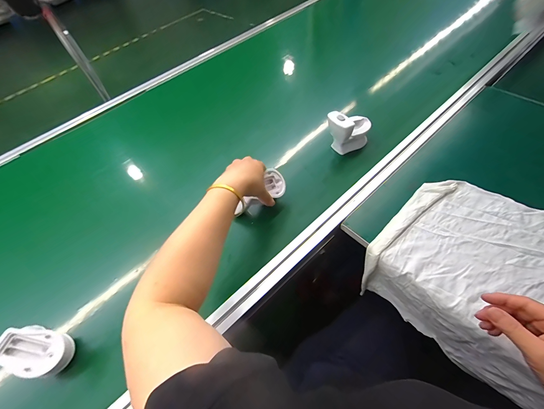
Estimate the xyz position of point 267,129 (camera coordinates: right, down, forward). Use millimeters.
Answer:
(-31, -527, 1846)

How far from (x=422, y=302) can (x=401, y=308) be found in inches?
2.95

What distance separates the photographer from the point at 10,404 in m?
0.393

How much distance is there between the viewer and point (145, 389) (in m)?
0.227

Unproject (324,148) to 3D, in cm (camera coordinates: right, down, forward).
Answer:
(13.0, -13.7, 64.3)

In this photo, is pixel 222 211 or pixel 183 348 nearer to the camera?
pixel 183 348

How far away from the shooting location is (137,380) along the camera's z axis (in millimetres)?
234

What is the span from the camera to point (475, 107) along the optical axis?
29.61 inches

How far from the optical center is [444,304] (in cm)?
42.1

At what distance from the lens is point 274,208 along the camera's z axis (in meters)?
0.604

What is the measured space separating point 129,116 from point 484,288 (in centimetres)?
160.3

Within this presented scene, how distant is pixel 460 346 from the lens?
447 mm

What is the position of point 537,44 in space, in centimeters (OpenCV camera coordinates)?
(106.8, -64.2, 104.9)

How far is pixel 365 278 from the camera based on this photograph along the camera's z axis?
532 mm

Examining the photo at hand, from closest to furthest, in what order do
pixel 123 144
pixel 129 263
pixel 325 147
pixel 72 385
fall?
pixel 72 385 < pixel 325 147 < pixel 123 144 < pixel 129 263

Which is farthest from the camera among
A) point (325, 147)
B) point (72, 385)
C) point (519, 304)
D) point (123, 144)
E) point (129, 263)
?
point (129, 263)

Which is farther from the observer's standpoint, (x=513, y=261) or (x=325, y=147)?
(x=325, y=147)

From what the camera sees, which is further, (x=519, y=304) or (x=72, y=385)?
(x=72, y=385)

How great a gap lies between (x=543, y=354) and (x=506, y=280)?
165 millimetres

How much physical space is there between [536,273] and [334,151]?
42.7 cm

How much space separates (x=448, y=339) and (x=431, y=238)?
0.580ft

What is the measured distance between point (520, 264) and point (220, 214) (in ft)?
1.654

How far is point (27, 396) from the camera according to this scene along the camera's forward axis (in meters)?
0.400
